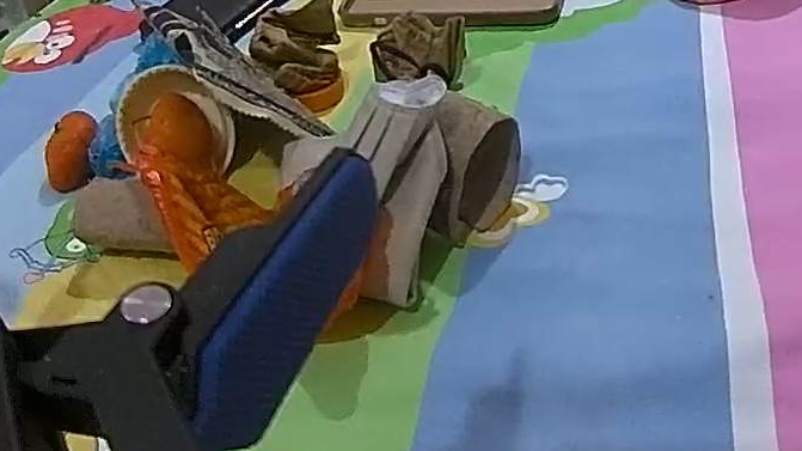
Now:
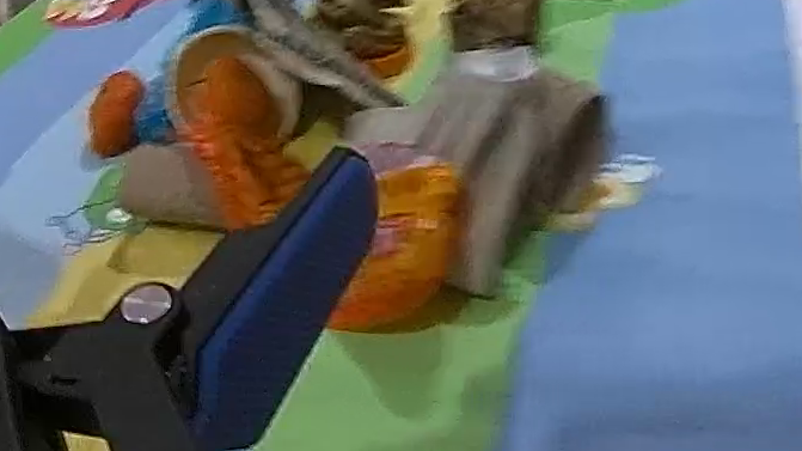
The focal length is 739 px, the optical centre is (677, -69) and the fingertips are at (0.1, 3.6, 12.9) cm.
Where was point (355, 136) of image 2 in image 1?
[290, 164]
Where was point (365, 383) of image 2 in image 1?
[299, 388]
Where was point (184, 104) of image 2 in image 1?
[131, 140]
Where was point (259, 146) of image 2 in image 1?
[201, 176]
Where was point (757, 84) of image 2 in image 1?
[667, 105]
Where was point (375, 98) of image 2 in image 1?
[306, 129]
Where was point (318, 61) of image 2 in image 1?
[253, 96]
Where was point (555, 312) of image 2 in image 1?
[470, 322]
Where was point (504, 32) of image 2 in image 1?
[418, 63]
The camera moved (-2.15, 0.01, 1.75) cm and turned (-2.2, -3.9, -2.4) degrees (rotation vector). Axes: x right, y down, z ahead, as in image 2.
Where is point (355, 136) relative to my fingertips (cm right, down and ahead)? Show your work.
Match in image 1: (290, 164)
Lens distortion: too large to triangulate
Depth ~ 26.0 cm
Right of the camera ~ -12.5 cm
Down from the camera ~ 8.0 cm
Offset = (right, down, depth) - fingertips = (-12.5, 8.0, 26.0) - (0.1, 3.6, 12.9) = (-12.6, 4.4, 13.1) cm
Between the fingers? no
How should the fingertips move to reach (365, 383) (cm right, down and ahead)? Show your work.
Match in image 1: (299, 388)
Lens distortion: too large to triangulate
Depth ~ 17.9 cm
Right of the camera ~ -9.5 cm
Down from the camera ~ 13.8 cm
Offset = (right, down, depth) - fingertips = (-9.5, 13.8, 17.9) - (0.1, 3.6, 12.9) = (-9.6, 10.2, 5.0) cm
Between the fingers? no
